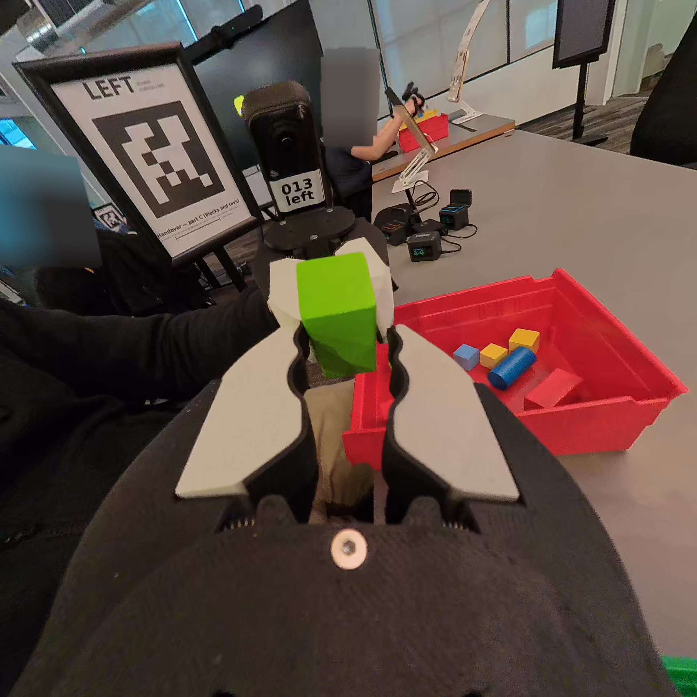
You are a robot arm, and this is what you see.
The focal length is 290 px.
**Question:** camera to the blue cylinder at 511,367 distance pls
Give it in centimetres. Digits only.
**Answer:** 38

**Question:** camera to the block at 335,301 distance pls
Give it in centimetres. Digits only.
**Answer:** 11

**Question:** camera to the red bin at 603,415 distance pls
Give it in centimetres. Digits only.
**Answer:** 25

**Question:** camera to pixel 508,420 distance pls
Give it in centimetres. Digits only.
**Answer:** 8

**Question:** camera to pixel 231,177 distance pls
Give it in centimetres. Digits only.
**Answer:** 61

**Question:** camera to pixel 617,30 distance pls
Give it in centimetres. Digits only.
**Answer:** 343

**Question:** Which has the larger distance to the camera, pixel 71,122 or pixel 224,148?
**Answer:** pixel 224,148

